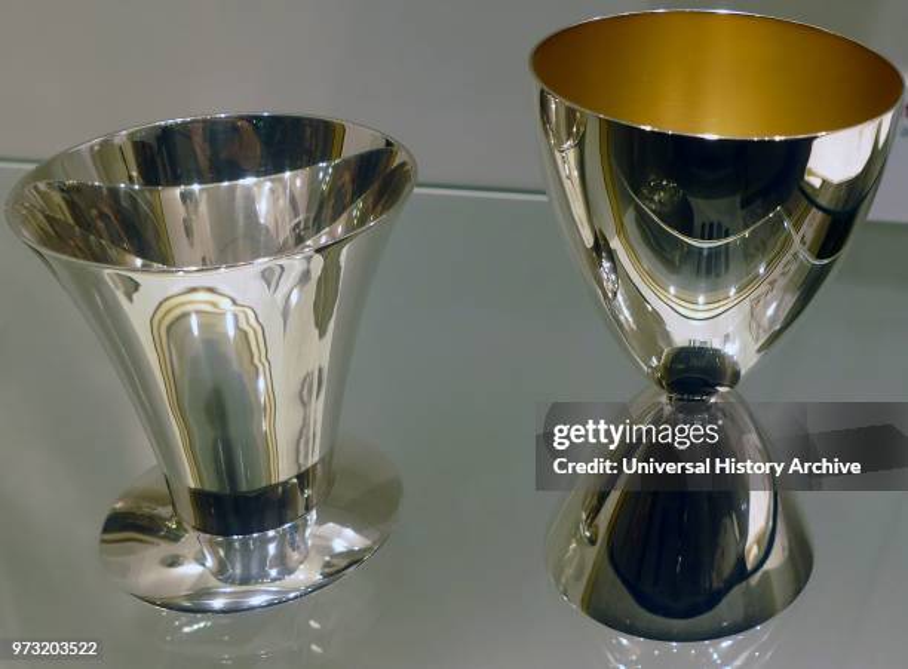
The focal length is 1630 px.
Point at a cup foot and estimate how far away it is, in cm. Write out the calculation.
Position in the image: (264, 557)
Endpoints: (107, 568), (395, 515)
Size in pixels = √((395 - 107)² + (568 - 515)²) = 293 px
Actual size ≈ 7.5 cm
Distance from the camera = focal length · actual size / size in pixels = 1630 · 7.5 / 293 = 41.7 cm
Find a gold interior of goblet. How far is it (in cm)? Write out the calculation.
Position in the image: (718, 73)
Endpoints: (531, 61), (899, 88)
Size in pixels = √((899 - 531)² + (88 - 61)²) = 369 px
Actual size ≈ 10.2 cm
Distance from the camera = focal length · actual size / size in pixels = 1630 · 10.2 / 369 = 45.1 cm
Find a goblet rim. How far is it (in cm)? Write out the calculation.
Position in the image: (714, 135)
Endpoints: (527, 61), (904, 88)
Size in pixels = √((904 - 527)² + (88 - 61)²) = 378 px
Actual size ≈ 9.3 cm
Distance from the camera = focal length · actual size / size in pixels = 1630 · 9.3 / 378 = 40.1 cm
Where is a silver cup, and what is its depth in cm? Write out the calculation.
Position in the image: (701, 273)
Endpoints: (669, 638), (723, 15)
Size in pixels = √((723 - 669)² + (638 - 15)²) = 625 px
Actual size ≈ 15.6 cm
Distance from the camera = focal length · actual size / size in pixels = 1630 · 15.6 / 625 = 40.7 cm
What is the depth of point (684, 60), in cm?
45.4
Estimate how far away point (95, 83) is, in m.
0.557
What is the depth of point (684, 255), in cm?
38.5
